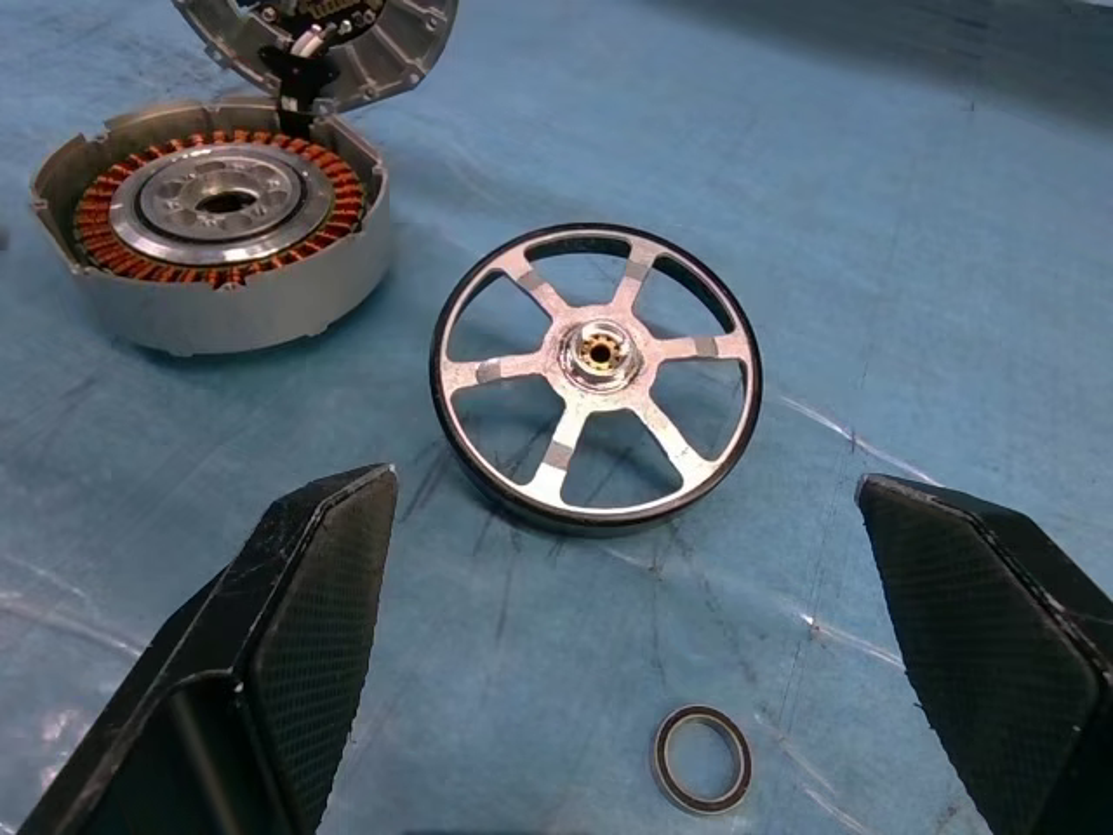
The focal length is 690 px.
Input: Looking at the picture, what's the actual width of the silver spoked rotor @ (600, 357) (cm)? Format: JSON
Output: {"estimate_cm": 8.4}
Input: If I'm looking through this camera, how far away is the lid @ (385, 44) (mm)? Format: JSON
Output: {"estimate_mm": 205}
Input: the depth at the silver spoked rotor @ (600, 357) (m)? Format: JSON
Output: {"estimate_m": 0.174}
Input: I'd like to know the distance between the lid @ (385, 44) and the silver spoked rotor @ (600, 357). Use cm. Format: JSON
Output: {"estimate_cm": 12.1}
